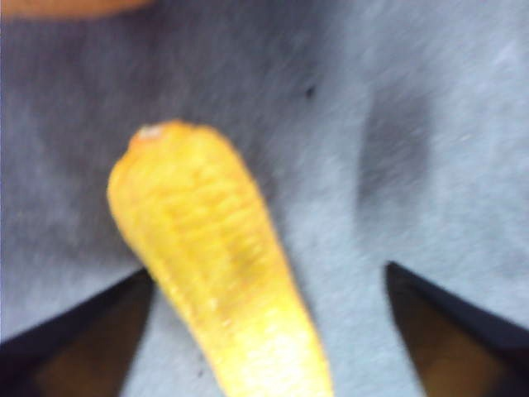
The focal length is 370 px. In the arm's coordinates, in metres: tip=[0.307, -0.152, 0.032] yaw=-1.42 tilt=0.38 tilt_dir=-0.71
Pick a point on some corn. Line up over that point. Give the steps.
Corn: pixel (214, 265)
Going straight down, the gripper lands at: (253, 257)
Offset right in the picture: about -0.022 m
Offset up in the picture: about 0.010 m (measured parallel to the ground, though from here the point appears below the landing spot)
Picture right, in the arm's axes = (cos(yaw), sin(yaw)) = (cos(-1.42), sin(-1.42)) = (0.150, -0.989)
Picture up, in the arm's axes = (-sin(yaw), cos(yaw)) = (0.989, 0.150)
Move = offset right * picture right + offset up * picture up = -0.022 * (0.150, -0.989) + 0.010 * (0.989, 0.150) = (0.007, 0.023) m
New position = tip + move = (0.307, -0.152) + (0.007, 0.023) = (0.314, -0.129) m
Length of the move = sqrt(0.007^2 + 0.023^2) = 0.024 m
Lined up to begin with (within 0.02 m)? 0.024 >= 0.02, so no
